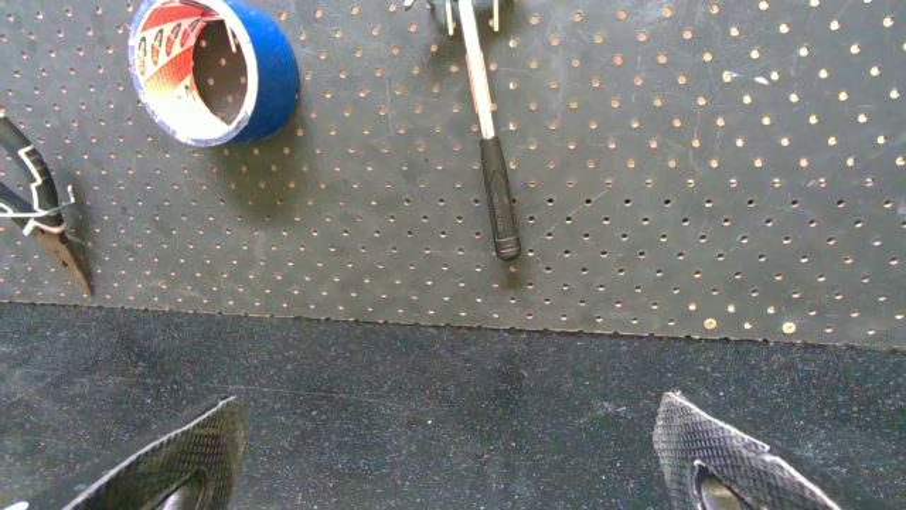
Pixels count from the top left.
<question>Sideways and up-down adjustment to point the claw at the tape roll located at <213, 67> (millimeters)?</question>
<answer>left: 174 millimeters and up: 39 millimeters</answer>
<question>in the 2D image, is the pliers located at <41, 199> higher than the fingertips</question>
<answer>yes</answer>
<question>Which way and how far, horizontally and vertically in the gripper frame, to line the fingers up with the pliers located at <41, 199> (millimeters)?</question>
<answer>left: 334 millimeters and down: 58 millimeters</answer>
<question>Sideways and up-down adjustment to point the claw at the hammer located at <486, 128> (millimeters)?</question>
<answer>right: 18 millimeters and up: 6 millimeters</answer>
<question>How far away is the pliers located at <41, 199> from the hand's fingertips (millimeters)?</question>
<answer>432 millimeters</answer>
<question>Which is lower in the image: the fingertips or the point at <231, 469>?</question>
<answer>the point at <231, 469></answer>
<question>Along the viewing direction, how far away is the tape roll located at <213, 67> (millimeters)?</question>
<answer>327 millimeters</answer>
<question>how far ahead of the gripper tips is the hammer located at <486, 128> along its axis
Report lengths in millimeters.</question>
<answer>233 millimeters</answer>
